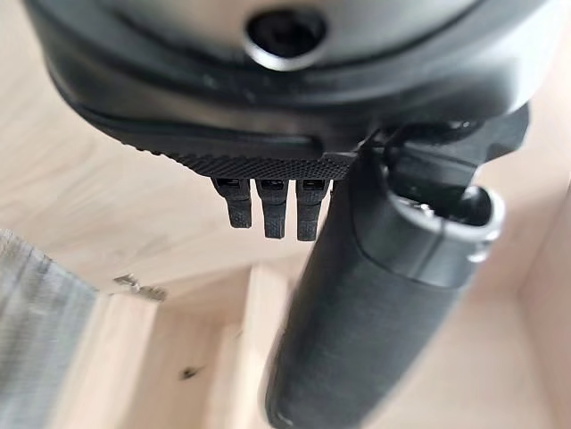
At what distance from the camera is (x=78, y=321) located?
20.53 inches

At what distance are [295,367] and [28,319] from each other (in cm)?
61.5

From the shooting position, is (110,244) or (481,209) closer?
(481,209)

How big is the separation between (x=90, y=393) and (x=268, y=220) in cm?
55.2

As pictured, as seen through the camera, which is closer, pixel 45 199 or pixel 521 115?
pixel 521 115

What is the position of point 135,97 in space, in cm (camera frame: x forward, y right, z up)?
(5.2, -3.1, 2.4)

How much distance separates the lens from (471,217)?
6.2 cm

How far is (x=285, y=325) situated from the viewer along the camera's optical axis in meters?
0.08

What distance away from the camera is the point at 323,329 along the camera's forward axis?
7.2 cm

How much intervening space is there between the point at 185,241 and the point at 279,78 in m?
0.40

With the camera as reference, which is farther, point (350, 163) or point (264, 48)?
point (350, 163)

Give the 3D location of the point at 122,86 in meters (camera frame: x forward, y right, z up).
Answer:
(0.050, -0.032, 0.026)

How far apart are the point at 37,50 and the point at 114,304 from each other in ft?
1.49

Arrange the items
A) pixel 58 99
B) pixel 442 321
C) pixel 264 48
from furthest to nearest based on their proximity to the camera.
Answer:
1. pixel 58 99
2. pixel 442 321
3. pixel 264 48

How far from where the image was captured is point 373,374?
2.87 inches

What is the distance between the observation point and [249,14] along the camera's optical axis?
4.0 cm

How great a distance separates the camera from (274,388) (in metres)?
0.09

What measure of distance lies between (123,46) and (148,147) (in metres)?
0.02

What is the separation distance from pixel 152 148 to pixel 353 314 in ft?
0.21

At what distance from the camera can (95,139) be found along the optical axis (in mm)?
280

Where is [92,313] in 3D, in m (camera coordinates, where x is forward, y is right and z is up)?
(0.534, -0.409, -0.174)

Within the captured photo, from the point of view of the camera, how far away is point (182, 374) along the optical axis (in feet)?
2.01

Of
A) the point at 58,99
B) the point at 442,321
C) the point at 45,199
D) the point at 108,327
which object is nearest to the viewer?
the point at 442,321
